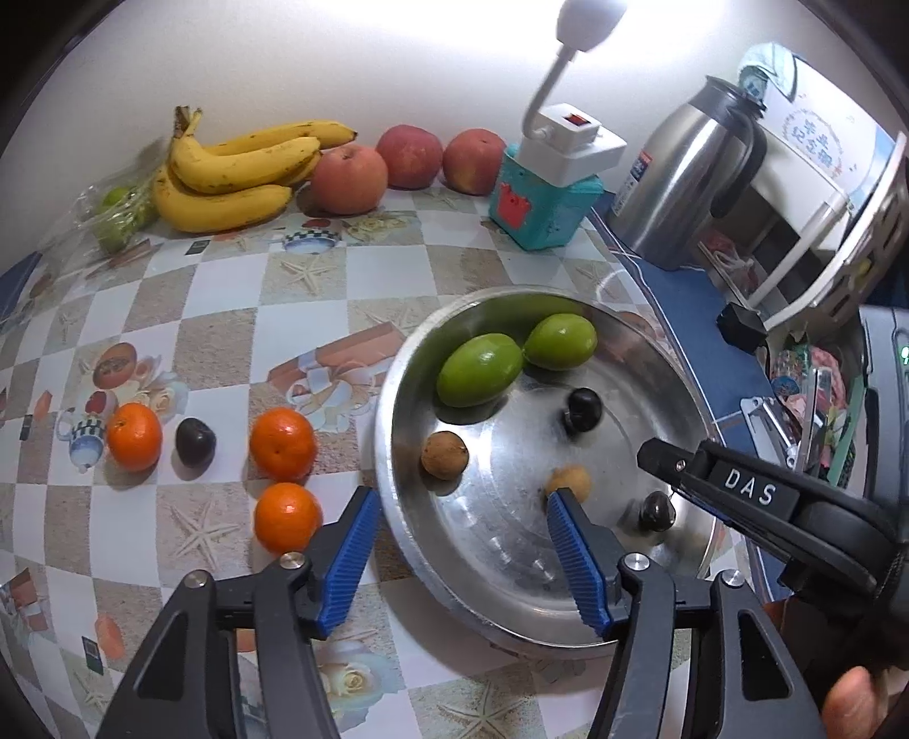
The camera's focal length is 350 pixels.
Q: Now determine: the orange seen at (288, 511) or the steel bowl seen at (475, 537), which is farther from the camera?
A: the steel bowl
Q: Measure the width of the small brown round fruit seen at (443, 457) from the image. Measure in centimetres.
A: 2.4 centimetres
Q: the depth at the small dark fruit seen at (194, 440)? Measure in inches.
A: 5.7 inches
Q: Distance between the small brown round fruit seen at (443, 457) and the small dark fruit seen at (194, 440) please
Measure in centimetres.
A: 13.6 centimetres
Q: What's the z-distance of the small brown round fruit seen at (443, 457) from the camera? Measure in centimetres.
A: 17.3 centimetres
